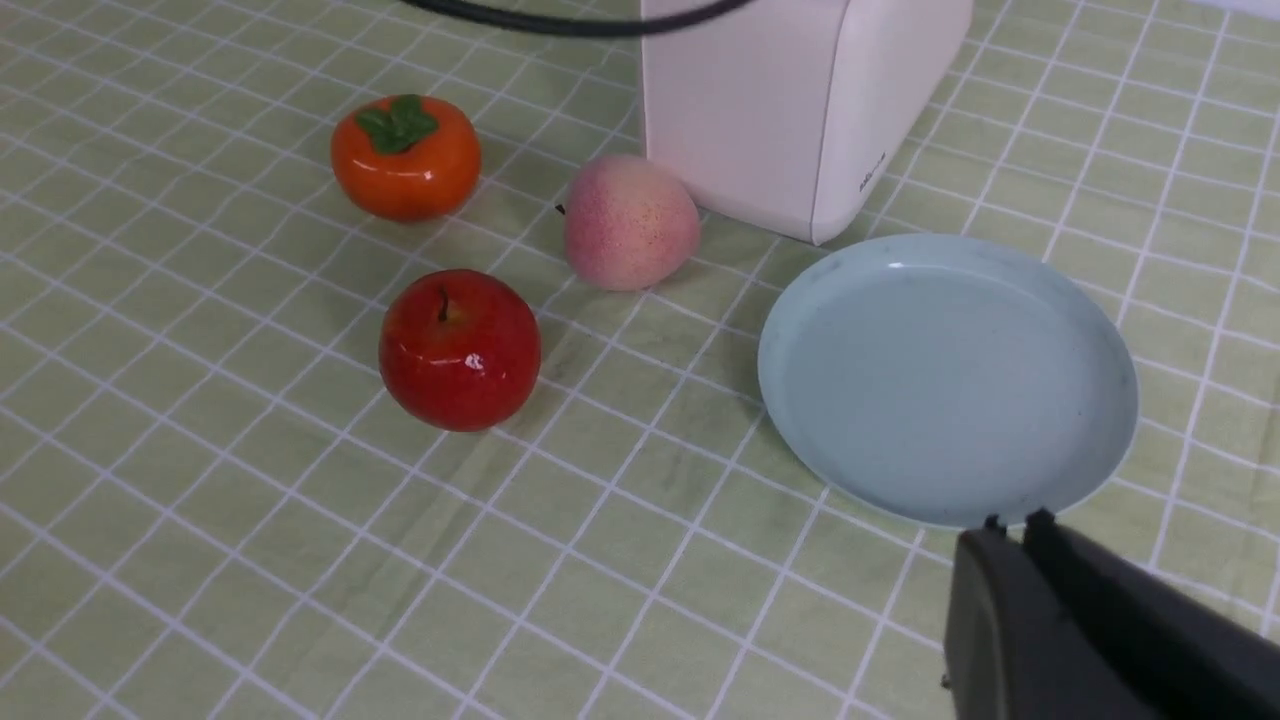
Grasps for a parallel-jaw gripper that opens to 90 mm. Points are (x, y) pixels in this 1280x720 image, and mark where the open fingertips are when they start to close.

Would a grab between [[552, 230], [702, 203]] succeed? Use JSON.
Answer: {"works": true}

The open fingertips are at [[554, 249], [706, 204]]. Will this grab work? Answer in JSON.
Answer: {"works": true}

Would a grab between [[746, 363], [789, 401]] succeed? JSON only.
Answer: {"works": false, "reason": "slips"}

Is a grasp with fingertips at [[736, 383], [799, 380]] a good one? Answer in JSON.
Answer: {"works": true}

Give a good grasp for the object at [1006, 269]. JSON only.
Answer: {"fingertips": [[893, 230], [917, 295]]}

